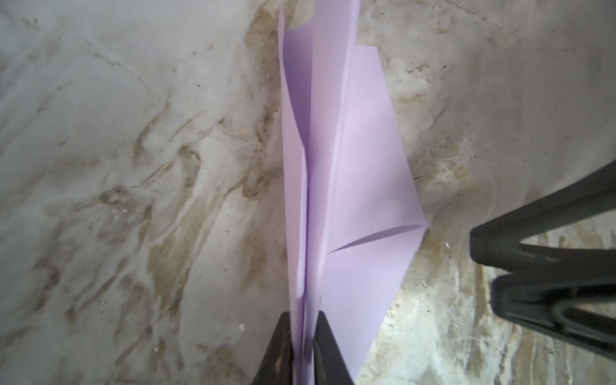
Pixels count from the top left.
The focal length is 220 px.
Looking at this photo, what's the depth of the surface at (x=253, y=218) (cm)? 10.7cm.
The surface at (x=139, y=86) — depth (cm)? 10.6cm.
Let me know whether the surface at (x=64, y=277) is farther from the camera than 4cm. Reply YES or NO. YES.
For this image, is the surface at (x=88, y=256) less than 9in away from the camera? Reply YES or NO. YES.
